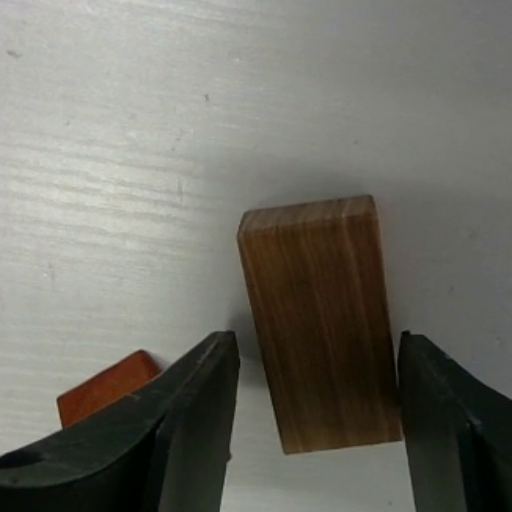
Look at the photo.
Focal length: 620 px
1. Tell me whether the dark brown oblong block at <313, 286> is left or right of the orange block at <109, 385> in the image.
Right.
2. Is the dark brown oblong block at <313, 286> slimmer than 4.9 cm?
Yes.
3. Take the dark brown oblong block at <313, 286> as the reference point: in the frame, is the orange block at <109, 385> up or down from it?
Down.
